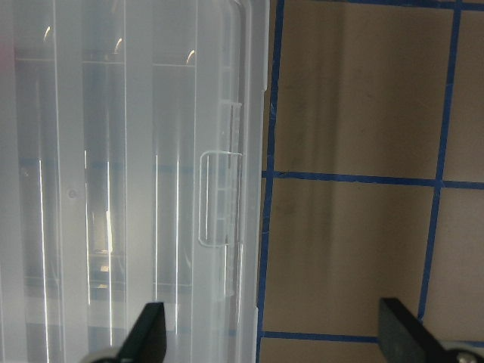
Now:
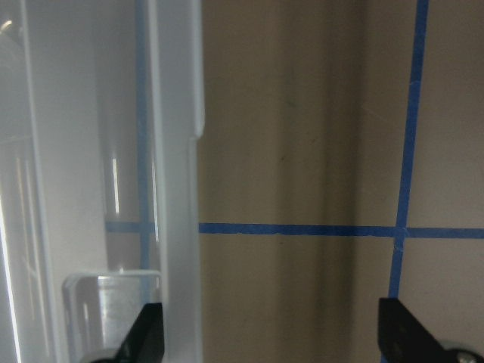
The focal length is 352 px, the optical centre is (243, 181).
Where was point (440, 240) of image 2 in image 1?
[465, 190]
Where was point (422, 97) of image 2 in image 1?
[453, 94]
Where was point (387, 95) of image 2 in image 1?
[431, 92]
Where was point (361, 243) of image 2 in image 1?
[412, 190]
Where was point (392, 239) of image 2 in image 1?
[433, 188]
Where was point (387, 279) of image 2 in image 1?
[429, 216]
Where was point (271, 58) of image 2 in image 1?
[358, 67]
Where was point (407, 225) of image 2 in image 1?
[443, 179]
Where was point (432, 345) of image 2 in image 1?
on the gripper
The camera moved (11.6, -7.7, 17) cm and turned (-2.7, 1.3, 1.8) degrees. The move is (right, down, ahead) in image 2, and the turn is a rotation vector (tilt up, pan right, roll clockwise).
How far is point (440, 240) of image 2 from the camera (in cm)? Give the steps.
Same point in image 1: (465, 190)
Lens distortion: small
Corrected for the turn = (465, 190) rotated by (2.7, -1.3, -1.8) degrees = (454, 167)
Parallax in y = 167 - 240 = -73 px
Pixels from centre = 167 - 181 = -14 px
Depth = (focal length · move down - pixels from centre · move ahead) / parallax = (352 · (-7.7) - (-14) · 17) / (-73) = (-2710.4 - (-238)) / (-73) = -2472.4 / (-73) = 33.9 cm
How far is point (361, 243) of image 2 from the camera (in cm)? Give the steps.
Same point in image 1: (412, 190)
Lens distortion: small
Corrected for the turn = (412, 190) rotated by (2.7, -1.3, -1.8) degrees = (402, 168)
Parallax in y = 168 - 243 = -75 px
Pixels from centre = 168 - 181 = -13 px
Depth = (focal length · move down - pixels from centre · move ahead) / parallax = (352 · (-7.7) - (-13) · 17) / (-75) = (-2710.4 - (-221)) / (-75) = -2489.4 / (-75) = 33.2 cm
